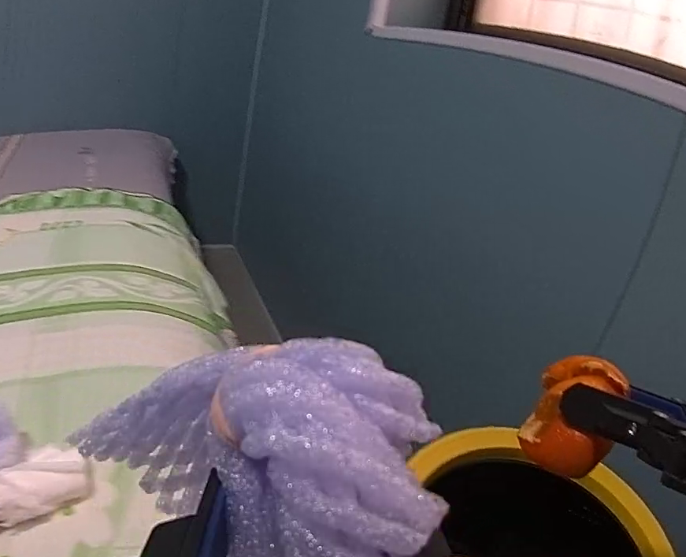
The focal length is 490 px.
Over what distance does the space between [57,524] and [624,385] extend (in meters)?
0.336

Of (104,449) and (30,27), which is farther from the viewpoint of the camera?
(30,27)

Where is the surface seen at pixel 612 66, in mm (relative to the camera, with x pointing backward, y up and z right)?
(-423, 236, 287)

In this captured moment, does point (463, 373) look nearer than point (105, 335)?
No

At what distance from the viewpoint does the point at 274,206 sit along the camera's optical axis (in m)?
1.430

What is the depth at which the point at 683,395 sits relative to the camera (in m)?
0.362

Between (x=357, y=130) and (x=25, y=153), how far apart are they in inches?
35.71

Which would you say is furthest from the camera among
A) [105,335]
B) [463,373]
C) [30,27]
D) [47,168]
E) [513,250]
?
[30,27]

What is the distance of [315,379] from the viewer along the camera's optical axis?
106 mm

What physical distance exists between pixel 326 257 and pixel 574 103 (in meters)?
0.705

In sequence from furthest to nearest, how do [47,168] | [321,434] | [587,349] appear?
[47,168] > [587,349] > [321,434]

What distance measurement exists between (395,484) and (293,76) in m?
1.334

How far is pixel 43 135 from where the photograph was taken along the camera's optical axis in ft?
4.244

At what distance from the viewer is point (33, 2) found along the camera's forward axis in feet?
3.763

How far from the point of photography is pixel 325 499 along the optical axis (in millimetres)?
84

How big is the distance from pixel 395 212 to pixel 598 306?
431mm

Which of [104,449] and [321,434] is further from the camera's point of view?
[104,449]

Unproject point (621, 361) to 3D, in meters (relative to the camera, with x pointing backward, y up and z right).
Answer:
(-0.431, -0.071, 0.286)

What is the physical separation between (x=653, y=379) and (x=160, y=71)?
160.2cm

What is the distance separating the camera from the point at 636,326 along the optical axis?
0.417 m

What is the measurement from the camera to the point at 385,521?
0.080 metres

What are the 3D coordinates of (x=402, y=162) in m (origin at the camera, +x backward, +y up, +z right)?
(-0.808, 0.198, 0.102)

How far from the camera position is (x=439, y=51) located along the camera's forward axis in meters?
0.695
